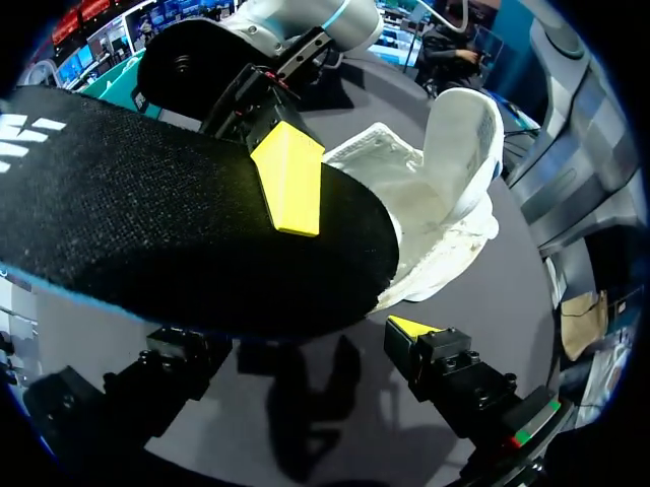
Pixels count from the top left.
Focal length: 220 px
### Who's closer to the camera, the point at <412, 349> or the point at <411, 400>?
point at <412, 349>

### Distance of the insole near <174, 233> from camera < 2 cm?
no

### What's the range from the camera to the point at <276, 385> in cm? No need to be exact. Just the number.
15

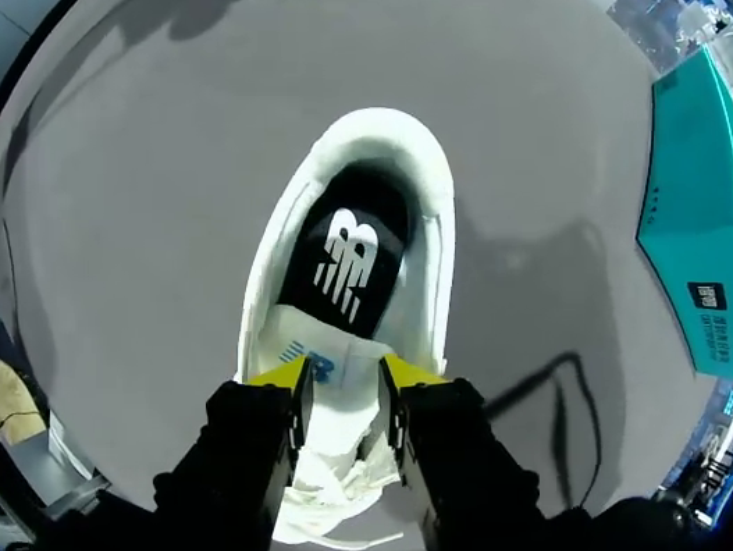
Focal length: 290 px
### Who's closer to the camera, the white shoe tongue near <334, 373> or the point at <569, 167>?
white shoe tongue near <334, 373>

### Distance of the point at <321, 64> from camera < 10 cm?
no

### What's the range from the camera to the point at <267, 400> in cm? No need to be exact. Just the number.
7

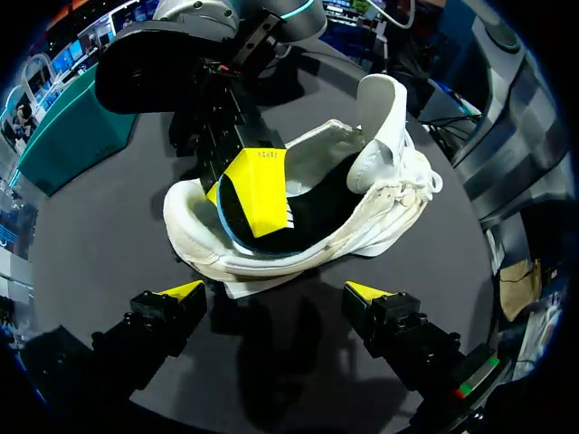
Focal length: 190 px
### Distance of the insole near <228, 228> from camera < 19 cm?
yes

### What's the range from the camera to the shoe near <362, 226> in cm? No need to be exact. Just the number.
10

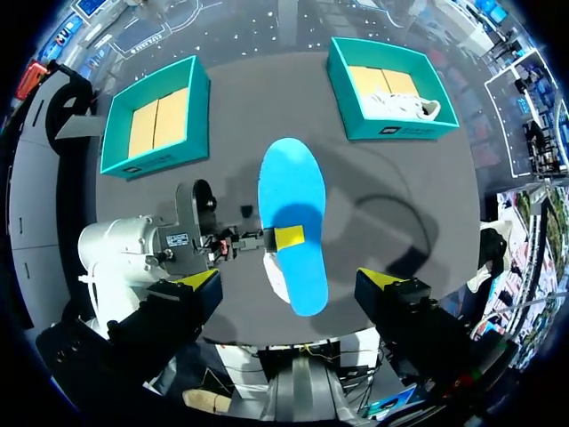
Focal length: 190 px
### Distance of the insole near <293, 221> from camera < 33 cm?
yes

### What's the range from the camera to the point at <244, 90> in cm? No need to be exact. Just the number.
51

